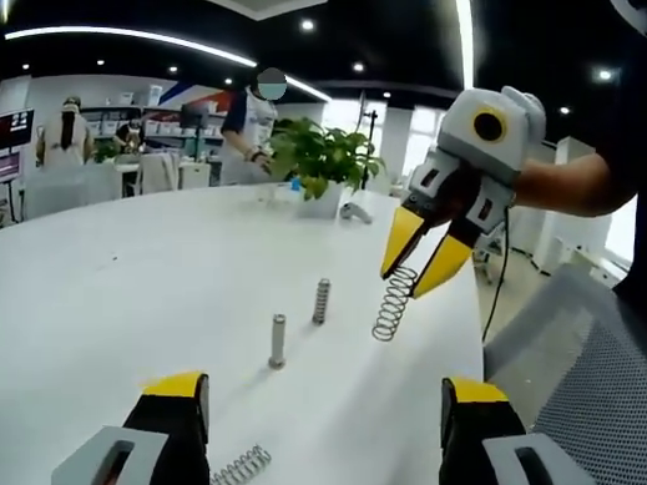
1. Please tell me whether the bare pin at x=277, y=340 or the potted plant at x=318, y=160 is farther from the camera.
The potted plant.
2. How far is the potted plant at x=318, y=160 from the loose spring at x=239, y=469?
81.2 centimeters.
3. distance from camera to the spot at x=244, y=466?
12.8 centimeters.
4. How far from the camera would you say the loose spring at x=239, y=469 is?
12.5 centimeters.
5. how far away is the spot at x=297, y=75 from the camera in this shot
457.1 centimeters.
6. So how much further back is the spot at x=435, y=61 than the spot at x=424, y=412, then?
289.1 centimeters.
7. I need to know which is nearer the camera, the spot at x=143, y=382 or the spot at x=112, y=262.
The spot at x=143, y=382.
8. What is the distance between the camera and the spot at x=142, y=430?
5.2 centimeters.
